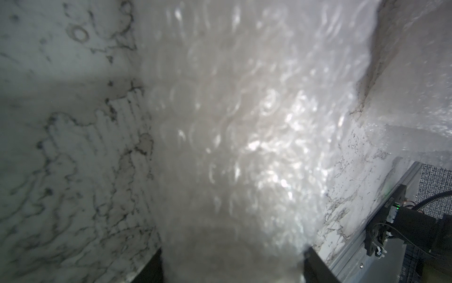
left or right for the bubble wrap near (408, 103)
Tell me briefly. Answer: The bubble wrap near (408, 103)? right.
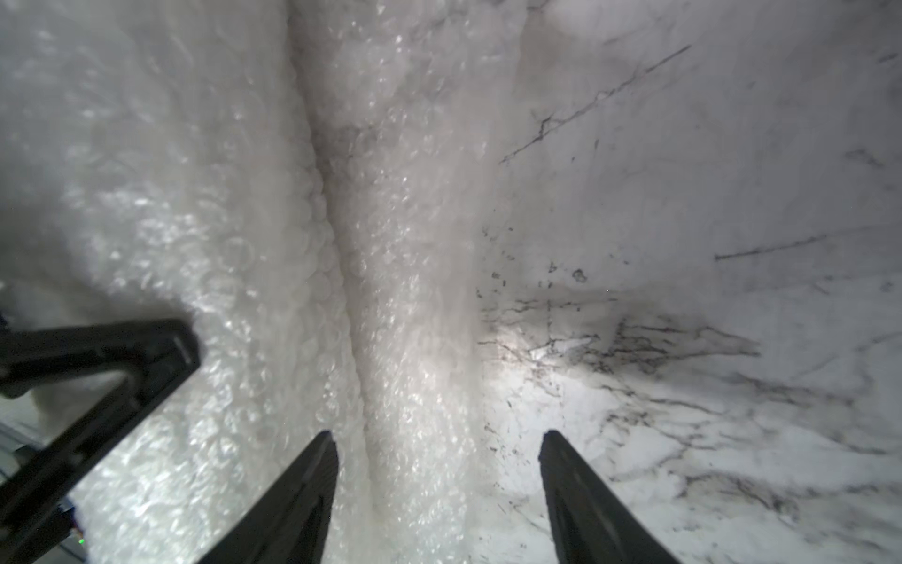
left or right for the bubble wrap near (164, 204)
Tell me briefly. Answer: The bubble wrap near (164, 204)? left.
